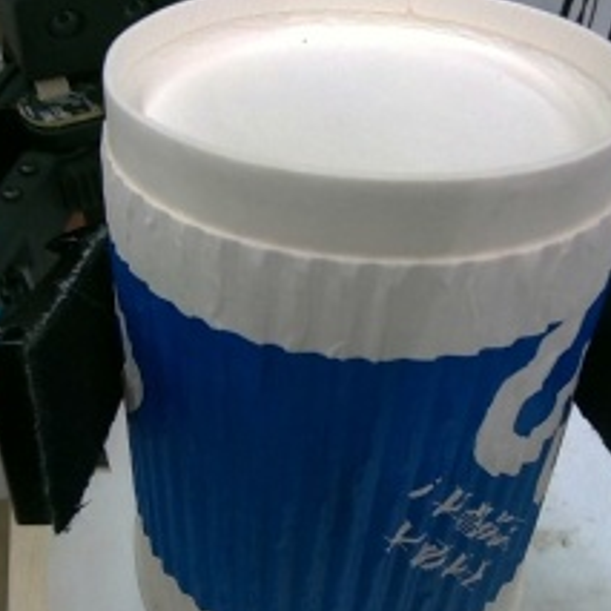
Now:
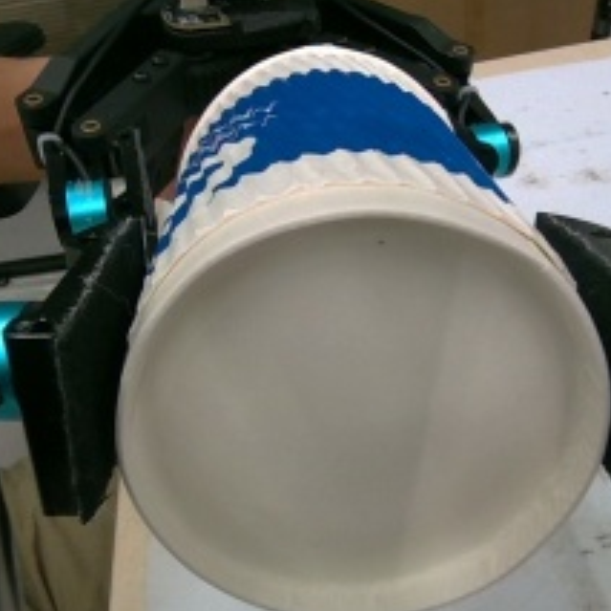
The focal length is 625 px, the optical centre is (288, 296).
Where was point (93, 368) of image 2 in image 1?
on the gripper
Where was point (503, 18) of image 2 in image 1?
hidden
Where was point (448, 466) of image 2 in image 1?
out of view
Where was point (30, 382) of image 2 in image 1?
on the gripper
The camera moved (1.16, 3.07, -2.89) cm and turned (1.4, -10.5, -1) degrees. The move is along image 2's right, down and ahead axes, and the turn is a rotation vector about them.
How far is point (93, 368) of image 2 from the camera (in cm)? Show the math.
Same point in image 1: it moves with the camera, so can't triangulate
Estimated depth ≈ 8.1 cm
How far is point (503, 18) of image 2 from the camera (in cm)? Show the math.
Same point in image 1: hidden, so can't triangulate
Estimated depth ≈ 180.8 cm
